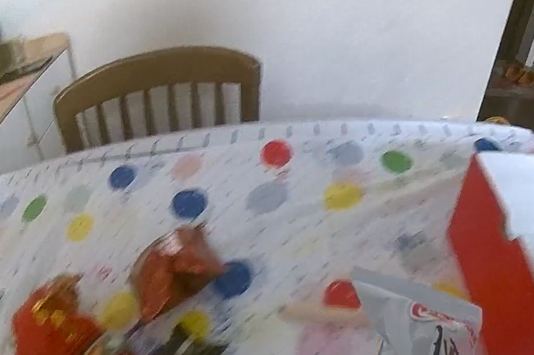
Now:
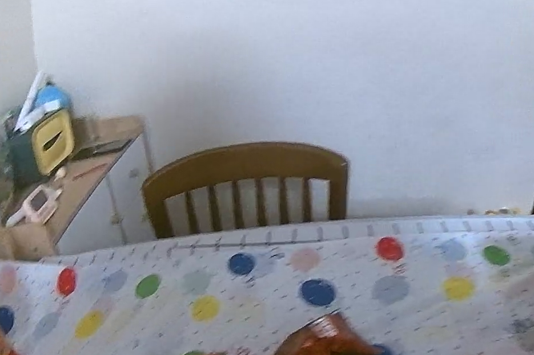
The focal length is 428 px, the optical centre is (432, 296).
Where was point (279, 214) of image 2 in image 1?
[191, 122]
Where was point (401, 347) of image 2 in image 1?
[263, 264]
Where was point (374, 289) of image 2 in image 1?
[249, 198]
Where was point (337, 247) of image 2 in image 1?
[222, 152]
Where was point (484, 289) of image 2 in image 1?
[373, 198]
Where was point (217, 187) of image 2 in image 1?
[128, 97]
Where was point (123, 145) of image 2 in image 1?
[43, 64]
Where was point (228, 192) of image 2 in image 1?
[139, 102]
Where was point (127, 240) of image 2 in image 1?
[46, 160]
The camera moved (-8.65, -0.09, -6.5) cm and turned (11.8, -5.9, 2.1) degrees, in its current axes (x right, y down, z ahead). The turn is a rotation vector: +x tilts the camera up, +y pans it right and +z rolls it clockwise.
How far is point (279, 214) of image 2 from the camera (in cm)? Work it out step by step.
Same point in image 1: (191, 122)
Lens distortion: too large to triangulate
Estimated depth ≈ 89.7 cm
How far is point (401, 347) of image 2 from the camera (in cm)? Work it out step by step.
Same point in image 1: (263, 264)
Lens distortion: too large to triangulate
Estimated depth ≈ 46.2 cm
